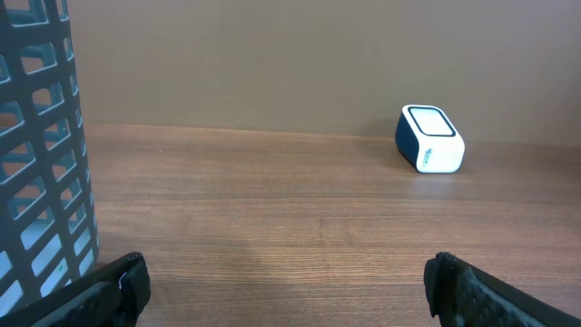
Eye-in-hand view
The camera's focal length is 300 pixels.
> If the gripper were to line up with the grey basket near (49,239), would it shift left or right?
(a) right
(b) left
b
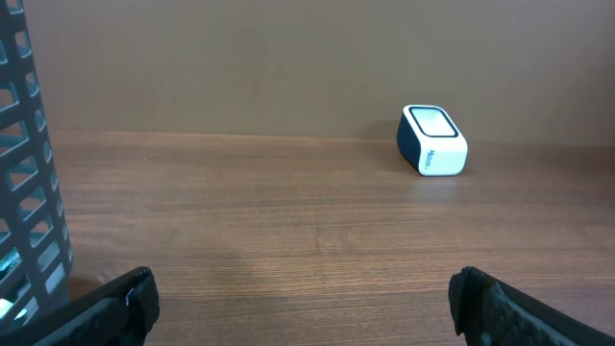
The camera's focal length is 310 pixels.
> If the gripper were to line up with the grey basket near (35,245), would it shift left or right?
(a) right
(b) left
b
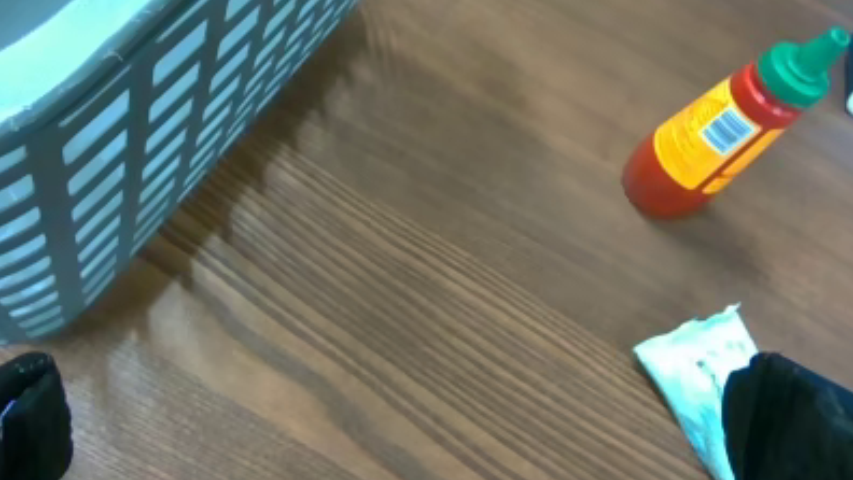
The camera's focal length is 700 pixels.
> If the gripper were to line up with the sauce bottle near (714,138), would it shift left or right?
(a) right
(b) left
a
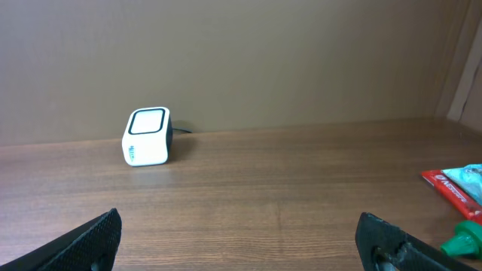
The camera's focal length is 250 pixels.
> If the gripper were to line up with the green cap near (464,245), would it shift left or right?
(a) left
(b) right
b
